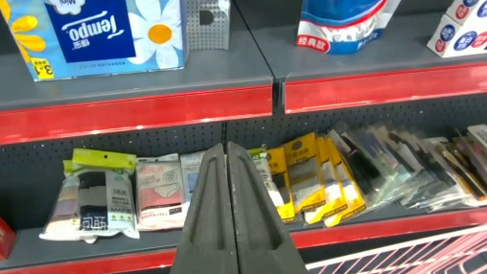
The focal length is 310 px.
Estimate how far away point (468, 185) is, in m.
0.805
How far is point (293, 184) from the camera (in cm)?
83.1
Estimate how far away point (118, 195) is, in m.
0.766
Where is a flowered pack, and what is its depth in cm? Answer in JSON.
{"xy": [85, 34], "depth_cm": 37.6}
